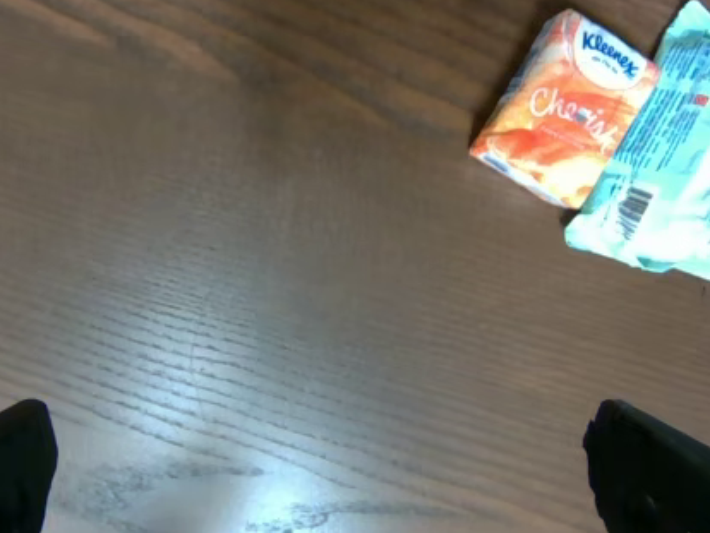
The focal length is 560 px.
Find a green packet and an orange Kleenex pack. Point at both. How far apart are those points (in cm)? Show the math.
Green packet: at (664, 220), depth: about 24.8 cm
Orange Kleenex pack: at (573, 100), depth: about 24.1 cm
Gap in the image plane: about 6.8 cm
Depth gap = 24.8 - 24.1 = 0.7 cm
Distance = sqrt(gap in the image plane^2 + depth gap^2) = sqrt(6.8^2 + 0.7^2) = 6.8 cm
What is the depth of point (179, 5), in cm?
25.4
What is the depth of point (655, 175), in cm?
24.8
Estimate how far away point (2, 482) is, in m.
0.084
